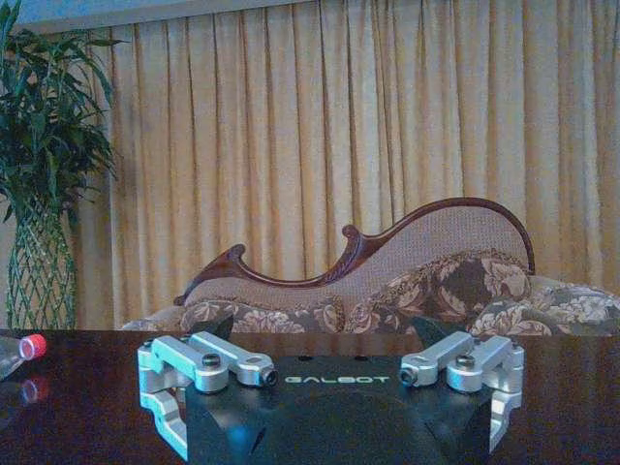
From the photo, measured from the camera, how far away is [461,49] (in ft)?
7.36

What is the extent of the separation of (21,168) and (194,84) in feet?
3.77

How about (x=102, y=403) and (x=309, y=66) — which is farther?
(x=309, y=66)

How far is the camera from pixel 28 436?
36.4 cm

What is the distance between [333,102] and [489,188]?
42.04 inches

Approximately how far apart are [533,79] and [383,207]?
1.13 meters

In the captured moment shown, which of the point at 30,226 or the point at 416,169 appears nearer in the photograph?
the point at 30,226

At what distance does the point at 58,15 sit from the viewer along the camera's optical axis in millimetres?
2292

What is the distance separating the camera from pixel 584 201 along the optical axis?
2.14m

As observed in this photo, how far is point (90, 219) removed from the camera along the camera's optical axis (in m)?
2.61

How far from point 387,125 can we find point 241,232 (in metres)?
1.13

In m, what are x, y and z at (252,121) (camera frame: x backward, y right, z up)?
(-2.417, -0.345, 0.725)

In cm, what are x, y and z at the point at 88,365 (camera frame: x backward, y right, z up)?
(-53.9, -31.2, -18.7)

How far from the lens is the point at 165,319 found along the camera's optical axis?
5.634 ft

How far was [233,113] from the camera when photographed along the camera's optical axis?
2434 millimetres

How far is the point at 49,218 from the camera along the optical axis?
1939mm

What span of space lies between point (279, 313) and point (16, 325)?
1407 mm

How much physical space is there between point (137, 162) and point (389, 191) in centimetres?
168.7

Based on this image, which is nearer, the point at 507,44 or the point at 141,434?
the point at 141,434

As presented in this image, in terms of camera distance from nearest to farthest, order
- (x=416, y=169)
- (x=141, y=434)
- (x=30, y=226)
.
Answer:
(x=141, y=434), (x=30, y=226), (x=416, y=169)

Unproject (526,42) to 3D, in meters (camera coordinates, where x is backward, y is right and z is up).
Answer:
(-2.185, 1.276, 1.122)

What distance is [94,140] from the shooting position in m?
1.99

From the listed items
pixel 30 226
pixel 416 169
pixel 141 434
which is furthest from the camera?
pixel 416 169
